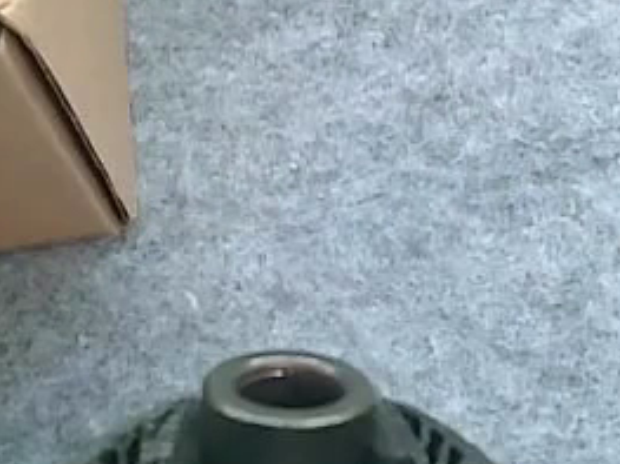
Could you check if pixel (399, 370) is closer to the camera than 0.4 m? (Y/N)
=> Y
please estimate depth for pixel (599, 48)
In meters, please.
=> In this image, the depth of pixel (599, 48) is roughly 0.222 m.
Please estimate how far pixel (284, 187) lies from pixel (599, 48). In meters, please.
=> The distance separating pixel (284, 187) and pixel (599, 48) is roughly 0.074 m.
